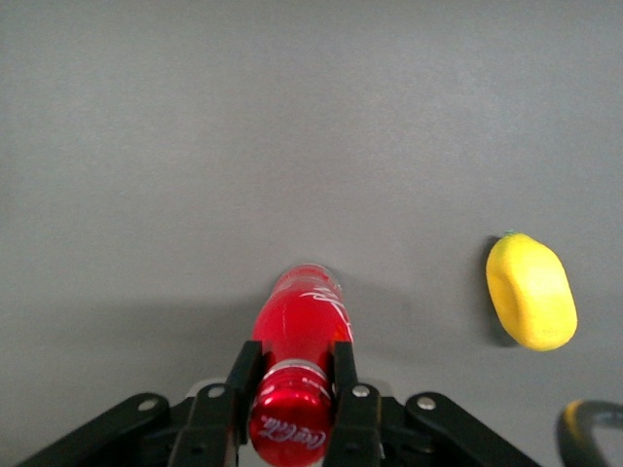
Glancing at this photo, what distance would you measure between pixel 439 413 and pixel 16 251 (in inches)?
14.02

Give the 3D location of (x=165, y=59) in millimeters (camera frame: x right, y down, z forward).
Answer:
(-120, -140, 299)

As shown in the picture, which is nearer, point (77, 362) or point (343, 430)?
point (343, 430)

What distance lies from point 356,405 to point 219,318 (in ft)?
0.76

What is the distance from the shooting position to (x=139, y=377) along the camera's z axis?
1.036 feet

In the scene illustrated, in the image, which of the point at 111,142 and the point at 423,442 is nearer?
the point at 423,442

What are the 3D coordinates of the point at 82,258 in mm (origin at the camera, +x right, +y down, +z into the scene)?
(-195, 20, 310)

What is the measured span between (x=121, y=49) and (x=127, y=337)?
9.30 inches

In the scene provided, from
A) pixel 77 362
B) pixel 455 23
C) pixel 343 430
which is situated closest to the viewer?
pixel 343 430

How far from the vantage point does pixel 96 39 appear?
29.8cm

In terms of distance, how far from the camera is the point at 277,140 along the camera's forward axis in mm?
302

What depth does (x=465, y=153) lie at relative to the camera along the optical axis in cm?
30.1

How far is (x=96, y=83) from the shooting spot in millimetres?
300

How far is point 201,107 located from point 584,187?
317 millimetres

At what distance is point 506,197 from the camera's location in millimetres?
303

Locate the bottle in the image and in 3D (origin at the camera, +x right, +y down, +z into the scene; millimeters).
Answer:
[302,321], at (-6, 37, 158)

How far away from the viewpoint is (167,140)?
303 mm

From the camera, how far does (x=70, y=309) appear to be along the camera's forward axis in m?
0.31
